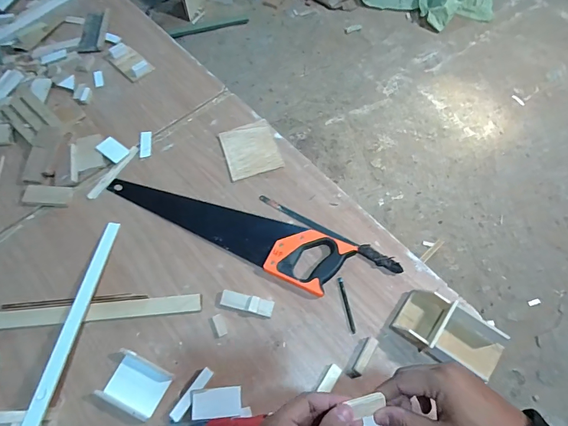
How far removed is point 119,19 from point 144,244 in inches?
28.39

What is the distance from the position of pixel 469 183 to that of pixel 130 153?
4.744 ft

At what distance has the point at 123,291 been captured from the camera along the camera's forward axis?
696 mm

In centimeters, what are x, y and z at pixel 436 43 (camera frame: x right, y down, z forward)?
(89.9, -100.4, 219.1)

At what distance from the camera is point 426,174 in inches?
67.11

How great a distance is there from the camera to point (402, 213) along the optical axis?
1.624m

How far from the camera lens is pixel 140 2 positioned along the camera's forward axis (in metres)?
2.358

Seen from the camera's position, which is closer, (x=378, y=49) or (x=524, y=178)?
(x=524, y=178)

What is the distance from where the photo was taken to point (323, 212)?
768 millimetres

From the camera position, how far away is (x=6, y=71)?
96.3cm

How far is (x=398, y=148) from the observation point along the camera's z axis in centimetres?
177.5

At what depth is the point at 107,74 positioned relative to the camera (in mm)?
967

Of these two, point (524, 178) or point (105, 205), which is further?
point (524, 178)

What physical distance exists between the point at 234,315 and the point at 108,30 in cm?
88.6

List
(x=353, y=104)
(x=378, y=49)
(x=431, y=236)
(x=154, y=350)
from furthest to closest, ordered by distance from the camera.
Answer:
(x=378, y=49) → (x=353, y=104) → (x=431, y=236) → (x=154, y=350)

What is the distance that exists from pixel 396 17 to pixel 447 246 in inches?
60.99

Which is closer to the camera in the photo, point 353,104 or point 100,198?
point 100,198

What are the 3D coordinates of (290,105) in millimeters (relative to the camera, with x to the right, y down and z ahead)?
(33, -563, 1945)

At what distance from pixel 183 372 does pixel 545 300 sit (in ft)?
4.718

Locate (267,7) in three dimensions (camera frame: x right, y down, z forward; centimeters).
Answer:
(-10.2, -129.4, 233.7)

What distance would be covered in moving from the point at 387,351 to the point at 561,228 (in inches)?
53.97

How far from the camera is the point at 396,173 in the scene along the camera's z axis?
1.712m

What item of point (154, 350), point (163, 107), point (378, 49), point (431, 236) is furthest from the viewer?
point (378, 49)
